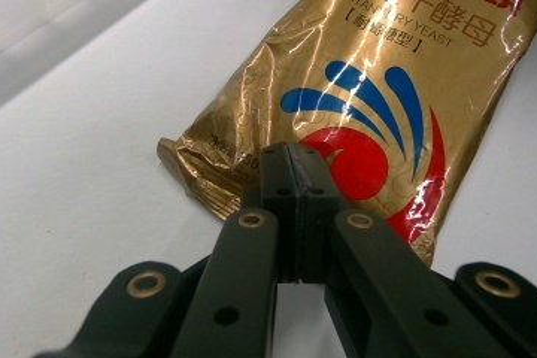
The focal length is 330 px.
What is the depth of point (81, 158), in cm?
11.7
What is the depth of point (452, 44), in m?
0.103
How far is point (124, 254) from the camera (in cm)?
10.1
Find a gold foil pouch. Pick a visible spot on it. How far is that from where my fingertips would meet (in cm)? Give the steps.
Where the fingertips would meet: pixel (294, 184), depth ≈ 11.2 cm
Gold foil pouch: pixel (369, 81), depth ≈ 9.8 cm
Ahead = object depth - fingertip depth = 9.8 - 11.2 = -1.4 cm
Right of the fingertips ≈ 2.2 cm
Down from the fingertips ≈ -3.2 cm
Distance = √(ahead² + right² + down²) = √((-1.4)² + 2.2² + (-3.2)²) = 4.1 cm
